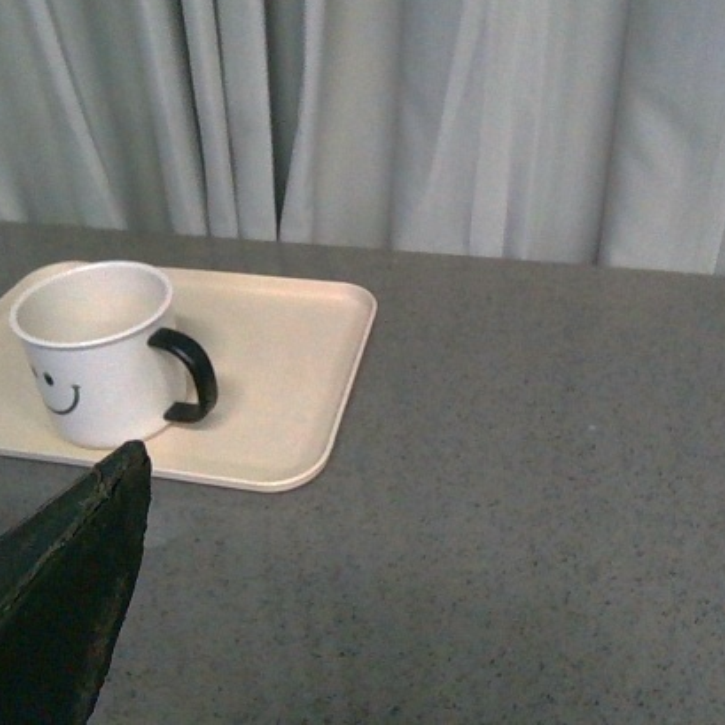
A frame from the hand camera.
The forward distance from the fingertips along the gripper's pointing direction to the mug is 0.258 metres.
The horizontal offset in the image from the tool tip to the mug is 0.166 metres to the left.
